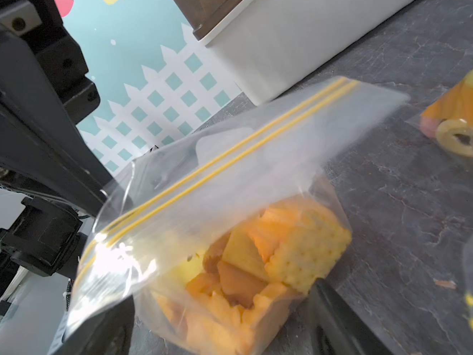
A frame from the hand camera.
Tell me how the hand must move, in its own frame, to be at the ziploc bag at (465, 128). 5.9 inches right, 1.6 inches up, 3.1 inches forward
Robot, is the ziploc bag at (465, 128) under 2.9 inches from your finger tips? nope
